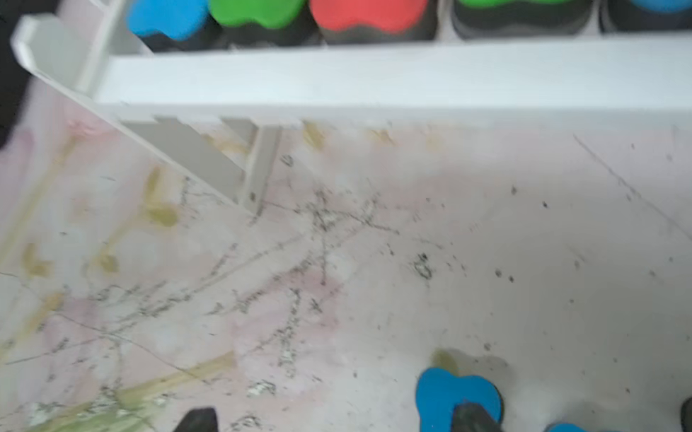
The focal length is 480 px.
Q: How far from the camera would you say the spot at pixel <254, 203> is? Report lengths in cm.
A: approx. 30.1 cm
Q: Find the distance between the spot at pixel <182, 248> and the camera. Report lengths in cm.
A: approx. 31.9 cm
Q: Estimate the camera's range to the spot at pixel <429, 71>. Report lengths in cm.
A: approx. 13.5 cm
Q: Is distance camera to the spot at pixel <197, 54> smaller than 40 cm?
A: yes
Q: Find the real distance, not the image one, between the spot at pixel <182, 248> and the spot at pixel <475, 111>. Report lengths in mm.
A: approx. 242 mm
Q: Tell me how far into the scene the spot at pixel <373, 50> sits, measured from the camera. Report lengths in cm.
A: approx. 14.3 cm
